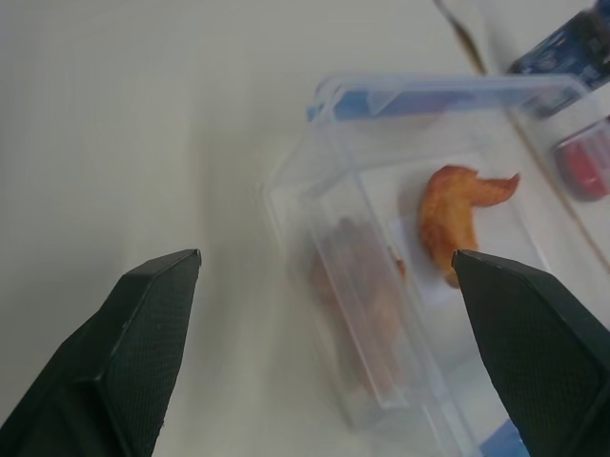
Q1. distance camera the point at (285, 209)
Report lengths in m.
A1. about 0.162 m

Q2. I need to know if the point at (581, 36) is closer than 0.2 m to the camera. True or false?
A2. false

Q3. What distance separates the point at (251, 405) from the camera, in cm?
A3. about 12.8 cm

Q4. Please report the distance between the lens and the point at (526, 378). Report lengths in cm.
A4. about 7.0 cm

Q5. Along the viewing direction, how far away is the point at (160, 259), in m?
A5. about 0.092 m

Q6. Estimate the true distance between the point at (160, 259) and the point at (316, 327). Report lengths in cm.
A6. about 7.8 cm

